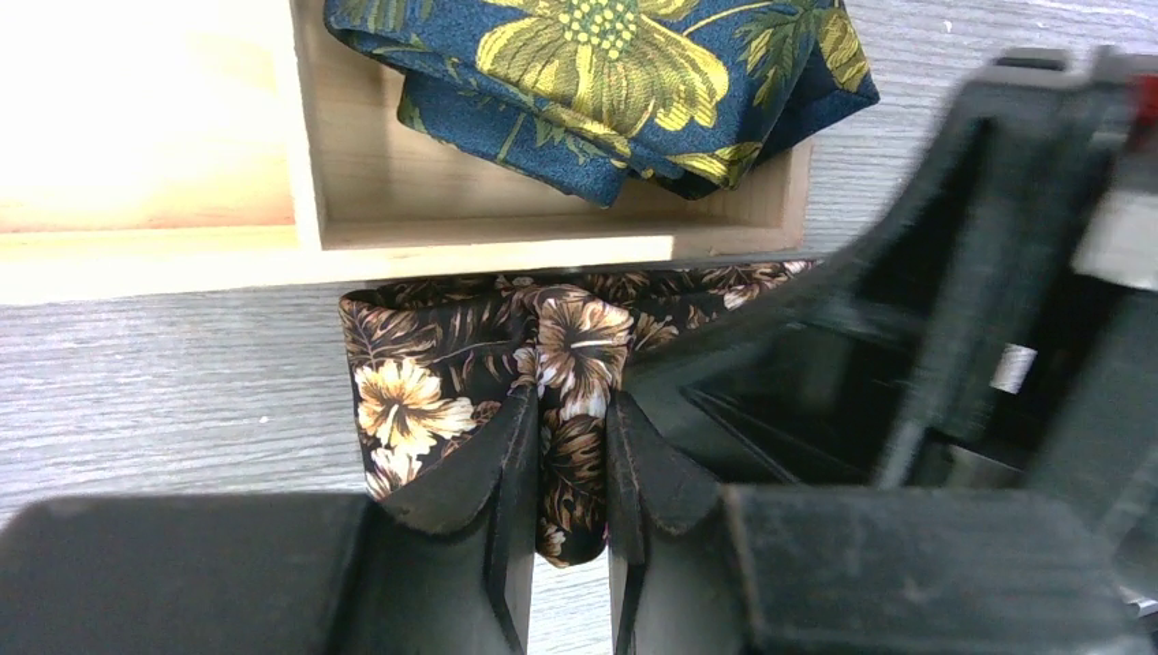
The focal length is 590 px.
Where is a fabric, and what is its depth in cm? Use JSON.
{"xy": [593, 92], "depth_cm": 9.7}
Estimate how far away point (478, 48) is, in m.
0.092
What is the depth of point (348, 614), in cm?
4.3
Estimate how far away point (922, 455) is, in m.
0.093
